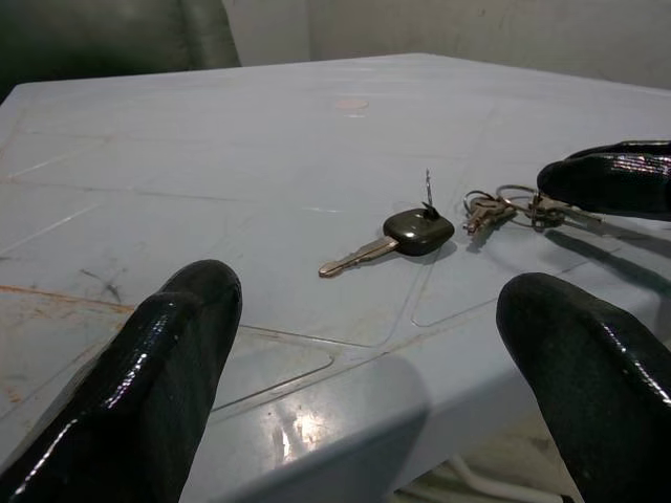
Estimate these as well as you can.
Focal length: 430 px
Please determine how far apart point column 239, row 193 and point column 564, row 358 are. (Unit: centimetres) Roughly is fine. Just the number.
26

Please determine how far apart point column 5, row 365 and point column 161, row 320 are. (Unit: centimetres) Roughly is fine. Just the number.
14

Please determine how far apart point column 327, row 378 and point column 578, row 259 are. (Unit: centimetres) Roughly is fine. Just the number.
14

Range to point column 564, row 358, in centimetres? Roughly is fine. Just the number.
8

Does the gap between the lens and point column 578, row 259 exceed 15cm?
yes

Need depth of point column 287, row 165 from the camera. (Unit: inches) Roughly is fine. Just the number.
14

